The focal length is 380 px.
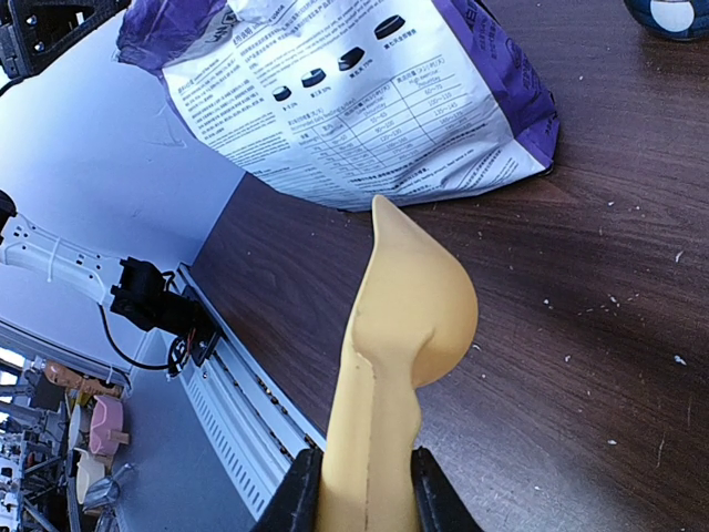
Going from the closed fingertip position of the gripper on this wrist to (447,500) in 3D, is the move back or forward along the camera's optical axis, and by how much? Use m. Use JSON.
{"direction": "back", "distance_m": 0.027}

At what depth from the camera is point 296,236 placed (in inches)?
19.09

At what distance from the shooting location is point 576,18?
325 mm

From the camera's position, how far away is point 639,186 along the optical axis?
8.75 inches

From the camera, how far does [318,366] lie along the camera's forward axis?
358 millimetres

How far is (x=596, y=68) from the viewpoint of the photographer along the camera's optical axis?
0.284 m

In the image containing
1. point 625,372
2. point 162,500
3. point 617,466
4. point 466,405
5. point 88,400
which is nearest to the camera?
point 617,466

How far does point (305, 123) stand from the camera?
225mm

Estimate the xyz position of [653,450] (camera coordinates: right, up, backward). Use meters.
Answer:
(0.171, -0.109, -0.153)

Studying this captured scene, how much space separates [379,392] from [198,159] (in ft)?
2.404

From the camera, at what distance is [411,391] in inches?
3.76

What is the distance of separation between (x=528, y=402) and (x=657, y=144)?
0.222 meters

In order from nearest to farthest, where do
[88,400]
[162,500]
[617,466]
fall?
1. [617,466]
2. [162,500]
3. [88,400]

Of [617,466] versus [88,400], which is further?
[88,400]

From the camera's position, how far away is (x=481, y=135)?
0.227 m

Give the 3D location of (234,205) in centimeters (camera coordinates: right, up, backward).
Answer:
(-23.7, 10.9, -67.8)

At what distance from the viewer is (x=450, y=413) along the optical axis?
253mm

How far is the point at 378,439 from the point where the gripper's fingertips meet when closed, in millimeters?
18

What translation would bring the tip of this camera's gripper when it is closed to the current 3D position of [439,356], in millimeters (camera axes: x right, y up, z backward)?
(24, 25, -25)

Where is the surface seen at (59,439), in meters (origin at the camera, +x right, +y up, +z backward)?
(-1.050, -0.615, -0.917)

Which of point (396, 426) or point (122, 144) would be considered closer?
point (396, 426)

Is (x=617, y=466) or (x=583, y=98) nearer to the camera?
(x=617, y=466)

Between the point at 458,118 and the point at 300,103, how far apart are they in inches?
3.73

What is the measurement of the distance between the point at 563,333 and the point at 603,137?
0.169m

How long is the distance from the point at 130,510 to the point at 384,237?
2.346 feet

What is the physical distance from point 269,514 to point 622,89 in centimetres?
38.4

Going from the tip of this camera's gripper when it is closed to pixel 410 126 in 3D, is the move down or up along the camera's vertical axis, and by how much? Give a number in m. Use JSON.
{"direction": "up", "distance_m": 0.136}
